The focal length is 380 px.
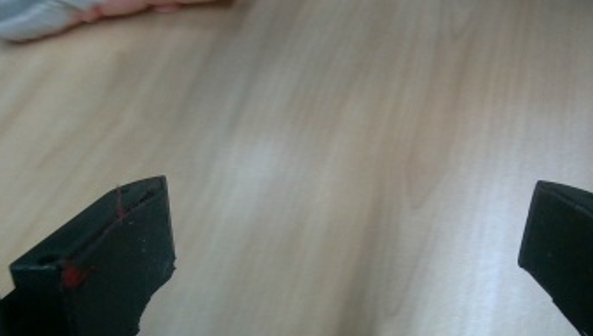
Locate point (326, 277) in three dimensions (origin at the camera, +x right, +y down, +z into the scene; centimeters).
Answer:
(1.5, 5.5, 18.9)

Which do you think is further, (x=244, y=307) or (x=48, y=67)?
(x=48, y=67)

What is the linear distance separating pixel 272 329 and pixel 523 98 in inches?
7.77

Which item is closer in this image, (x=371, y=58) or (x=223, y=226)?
(x=223, y=226)

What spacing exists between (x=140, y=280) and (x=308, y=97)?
18.3cm

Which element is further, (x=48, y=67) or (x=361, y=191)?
(x=48, y=67)

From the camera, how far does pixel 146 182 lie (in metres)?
0.086

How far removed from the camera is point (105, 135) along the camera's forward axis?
24.7 centimetres

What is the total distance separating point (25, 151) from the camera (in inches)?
9.78

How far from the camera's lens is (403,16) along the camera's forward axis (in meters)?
0.267

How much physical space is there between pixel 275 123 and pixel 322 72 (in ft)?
0.159

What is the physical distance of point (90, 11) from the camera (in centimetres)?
28.1

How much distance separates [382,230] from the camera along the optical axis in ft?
0.649

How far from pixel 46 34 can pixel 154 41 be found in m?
0.083

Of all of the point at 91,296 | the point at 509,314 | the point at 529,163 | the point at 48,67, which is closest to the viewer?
the point at 91,296

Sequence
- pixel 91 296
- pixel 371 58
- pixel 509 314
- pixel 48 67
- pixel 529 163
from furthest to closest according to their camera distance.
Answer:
1. pixel 48 67
2. pixel 371 58
3. pixel 529 163
4. pixel 509 314
5. pixel 91 296

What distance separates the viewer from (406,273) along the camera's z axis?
0.610 ft

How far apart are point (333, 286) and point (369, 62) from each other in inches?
5.79

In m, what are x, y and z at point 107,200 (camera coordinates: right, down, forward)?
(-0.038, 0.007, 0.079)

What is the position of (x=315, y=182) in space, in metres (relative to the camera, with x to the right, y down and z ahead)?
(0.011, 0.009, 0.215)

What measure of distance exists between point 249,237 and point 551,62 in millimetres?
217

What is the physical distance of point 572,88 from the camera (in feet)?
0.740

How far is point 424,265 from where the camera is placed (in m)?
0.187
